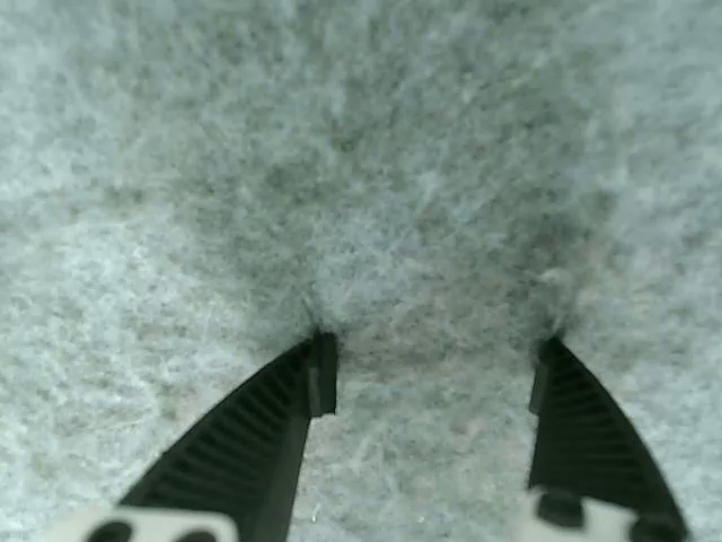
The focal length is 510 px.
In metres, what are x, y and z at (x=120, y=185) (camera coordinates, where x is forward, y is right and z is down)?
(0.104, -0.049, -0.018)

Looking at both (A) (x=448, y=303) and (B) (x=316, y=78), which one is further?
(A) (x=448, y=303)

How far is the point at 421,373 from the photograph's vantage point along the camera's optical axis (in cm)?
13.0

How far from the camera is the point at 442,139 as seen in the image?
0.322 ft

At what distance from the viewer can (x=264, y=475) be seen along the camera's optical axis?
8.9 centimetres

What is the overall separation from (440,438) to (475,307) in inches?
1.75

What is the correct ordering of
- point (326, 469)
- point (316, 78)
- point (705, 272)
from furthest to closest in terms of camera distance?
point (326, 469), point (705, 272), point (316, 78)

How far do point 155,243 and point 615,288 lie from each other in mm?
103

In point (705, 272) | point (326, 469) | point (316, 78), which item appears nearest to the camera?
point (316, 78)

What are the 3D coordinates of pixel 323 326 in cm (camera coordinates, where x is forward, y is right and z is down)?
(12.3, -0.9, 1.3)

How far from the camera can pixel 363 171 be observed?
0.335 feet

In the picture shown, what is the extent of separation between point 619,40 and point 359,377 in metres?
0.092

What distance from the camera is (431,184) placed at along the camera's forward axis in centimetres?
10.3

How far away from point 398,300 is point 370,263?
0.039 ft

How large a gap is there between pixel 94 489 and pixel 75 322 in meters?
0.066

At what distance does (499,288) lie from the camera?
0.382 ft

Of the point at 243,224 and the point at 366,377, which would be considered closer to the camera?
the point at 243,224

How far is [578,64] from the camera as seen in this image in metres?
0.091

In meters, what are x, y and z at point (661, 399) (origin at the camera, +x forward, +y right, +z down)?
(0.134, 0.079, 0.033)

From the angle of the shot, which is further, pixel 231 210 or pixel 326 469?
pixel 326 469

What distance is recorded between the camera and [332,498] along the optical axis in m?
0.155

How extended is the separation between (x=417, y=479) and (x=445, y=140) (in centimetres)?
10.2

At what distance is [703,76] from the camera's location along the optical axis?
0.091 metres
